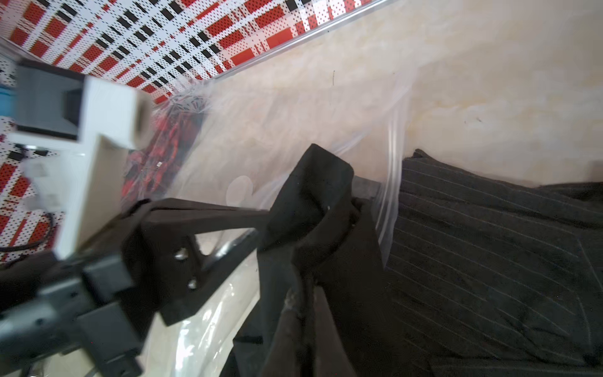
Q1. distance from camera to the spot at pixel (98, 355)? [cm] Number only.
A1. 10.4

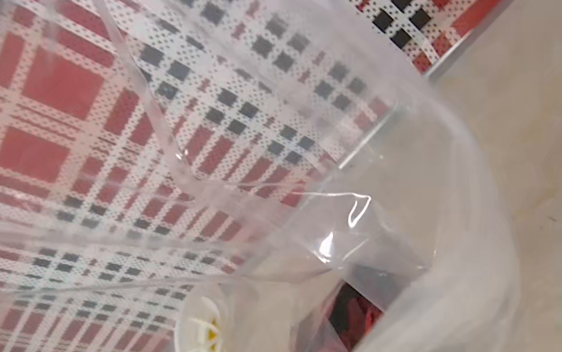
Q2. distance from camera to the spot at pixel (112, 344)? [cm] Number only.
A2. 80.8

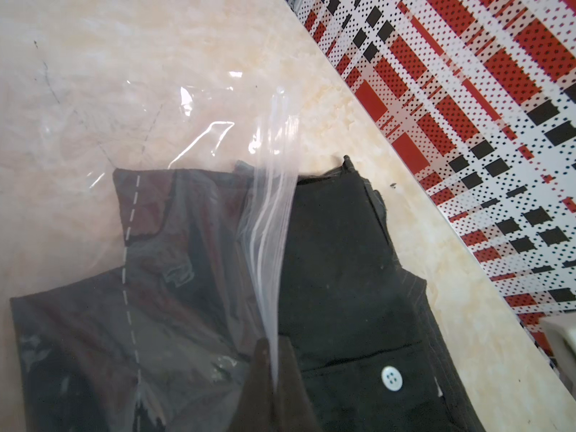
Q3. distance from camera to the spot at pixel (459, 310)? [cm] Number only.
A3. 30.5

